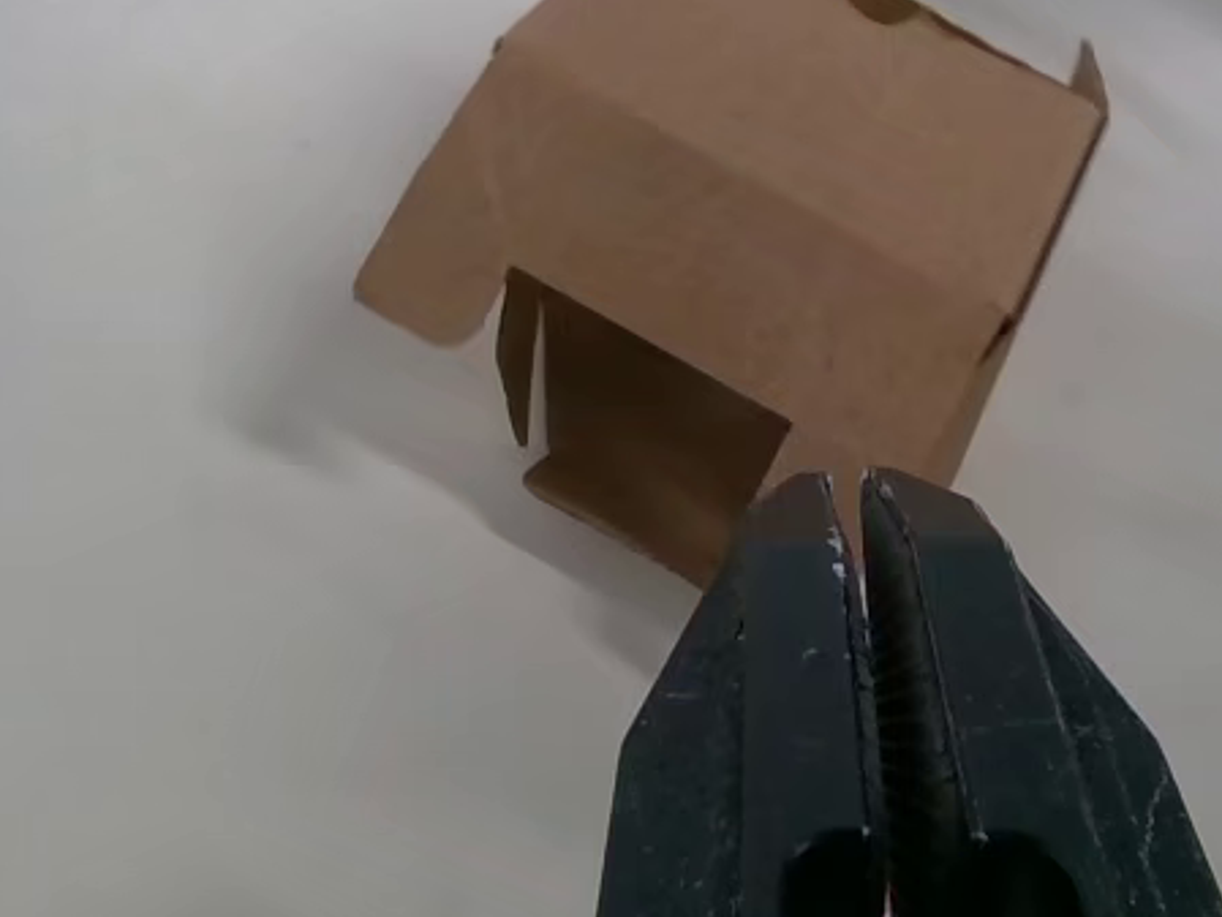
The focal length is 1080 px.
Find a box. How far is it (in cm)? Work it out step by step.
Position in the image: (755, 191)
Endpoints: (471, 92), (998, 371)
Span in pixels = √((998 - 471)² + (371 - 92)²) = 596 px
Actual span ≈ 10.4 cm
Depth = focal length · actual span / span in pixels = 1080 · 10.4 / 596 = 18.8 cm
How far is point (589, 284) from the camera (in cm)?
18.2
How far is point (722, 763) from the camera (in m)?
0.063
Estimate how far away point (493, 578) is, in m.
0.203
